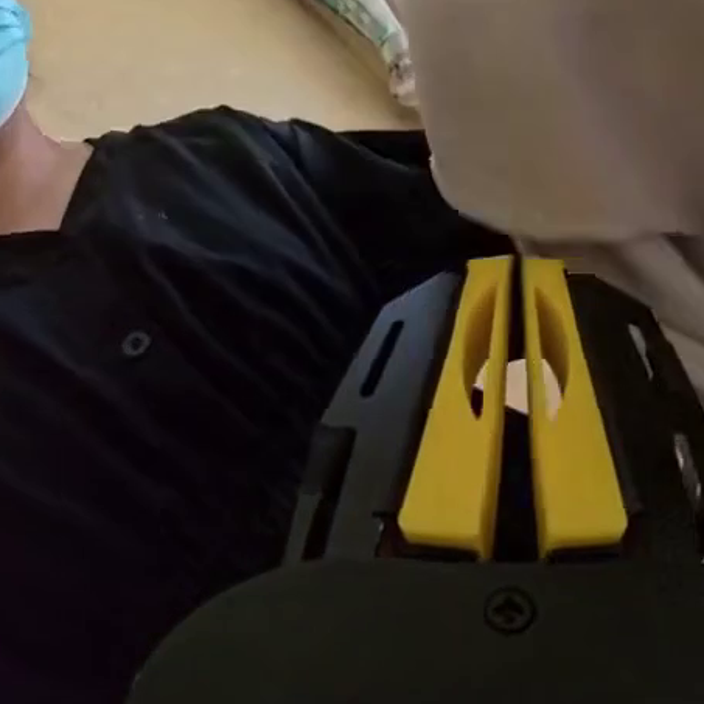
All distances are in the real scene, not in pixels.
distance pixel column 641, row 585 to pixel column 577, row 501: 1.8 centimetres.
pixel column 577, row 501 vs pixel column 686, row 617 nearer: Pixel column 686, row 617.
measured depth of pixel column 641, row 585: 4.3 centimetres.
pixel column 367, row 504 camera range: 7.0 centimetres.
